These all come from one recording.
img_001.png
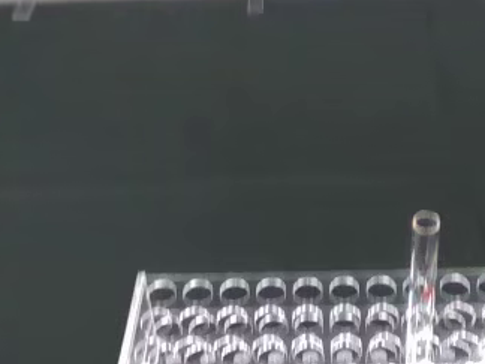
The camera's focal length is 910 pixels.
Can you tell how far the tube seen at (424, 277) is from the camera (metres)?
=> 0.535
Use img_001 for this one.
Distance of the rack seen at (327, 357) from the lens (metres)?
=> 0.563
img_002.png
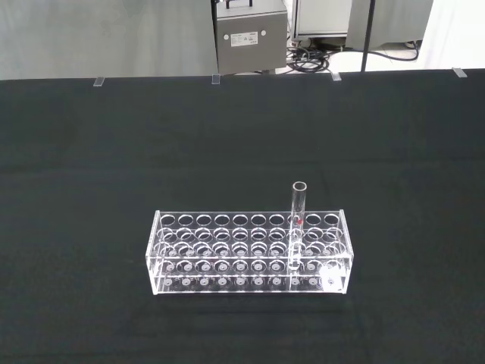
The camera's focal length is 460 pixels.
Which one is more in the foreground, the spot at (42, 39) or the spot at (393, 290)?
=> spot at (393, 290)
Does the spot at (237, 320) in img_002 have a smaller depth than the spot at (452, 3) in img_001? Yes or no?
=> yes
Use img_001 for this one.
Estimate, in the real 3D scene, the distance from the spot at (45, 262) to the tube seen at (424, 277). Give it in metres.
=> 0.329
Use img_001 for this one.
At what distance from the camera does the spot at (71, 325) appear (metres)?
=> 0.679
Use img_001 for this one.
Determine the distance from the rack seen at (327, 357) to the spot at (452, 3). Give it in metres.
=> 0.573
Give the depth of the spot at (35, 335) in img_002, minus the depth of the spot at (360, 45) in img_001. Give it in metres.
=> -0.397
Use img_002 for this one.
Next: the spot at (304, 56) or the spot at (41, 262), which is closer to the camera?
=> spot at (41, 262)
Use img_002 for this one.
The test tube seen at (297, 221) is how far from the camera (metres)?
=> 0.561
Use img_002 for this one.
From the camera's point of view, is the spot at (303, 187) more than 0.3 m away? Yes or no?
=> yes
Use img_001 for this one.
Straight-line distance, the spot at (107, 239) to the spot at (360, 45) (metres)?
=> 0.364
